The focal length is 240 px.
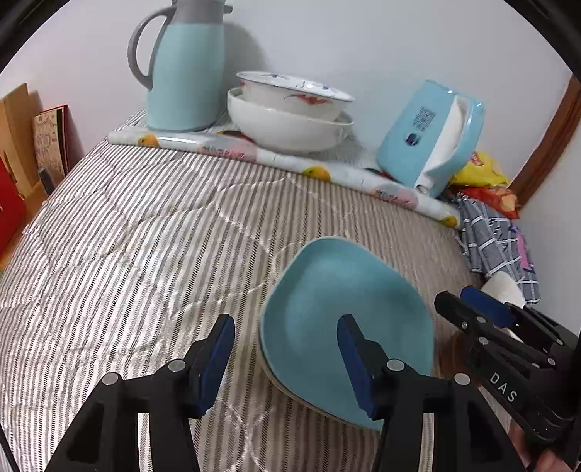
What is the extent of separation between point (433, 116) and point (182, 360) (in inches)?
16.58

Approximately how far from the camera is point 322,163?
1.039 feet

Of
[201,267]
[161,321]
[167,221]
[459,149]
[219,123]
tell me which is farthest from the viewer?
[219,123]

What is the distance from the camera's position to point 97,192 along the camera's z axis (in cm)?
22.3

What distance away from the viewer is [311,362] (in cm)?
15.4

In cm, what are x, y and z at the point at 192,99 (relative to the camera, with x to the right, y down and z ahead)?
(-14.7, -21.3, 29.9)

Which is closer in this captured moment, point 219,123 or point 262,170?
point 262,170

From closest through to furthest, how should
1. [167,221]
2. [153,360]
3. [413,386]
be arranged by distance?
[413,386]
[153,360]
[167,221]

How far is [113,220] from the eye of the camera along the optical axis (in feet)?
0.677

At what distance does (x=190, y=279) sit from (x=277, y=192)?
15.1 centimetres

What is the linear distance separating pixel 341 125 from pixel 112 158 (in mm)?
326

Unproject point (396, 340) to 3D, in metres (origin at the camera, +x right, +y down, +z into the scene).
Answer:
(0.095, 0.091, 0.183)

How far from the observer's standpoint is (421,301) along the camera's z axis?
7.58 inches

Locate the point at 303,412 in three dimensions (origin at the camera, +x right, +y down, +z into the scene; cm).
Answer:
(1.1, 13.2, 14.3)

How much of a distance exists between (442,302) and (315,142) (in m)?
0.241

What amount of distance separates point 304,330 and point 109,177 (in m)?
0.301

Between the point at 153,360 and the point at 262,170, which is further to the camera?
the point at 262,170

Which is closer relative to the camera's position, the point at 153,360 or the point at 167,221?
the point at 153,360

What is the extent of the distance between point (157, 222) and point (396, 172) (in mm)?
367

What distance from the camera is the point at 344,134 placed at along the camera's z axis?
31.3 cm

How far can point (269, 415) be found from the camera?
13.7 cm

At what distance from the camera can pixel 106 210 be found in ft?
0.691

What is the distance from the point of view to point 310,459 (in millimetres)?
117
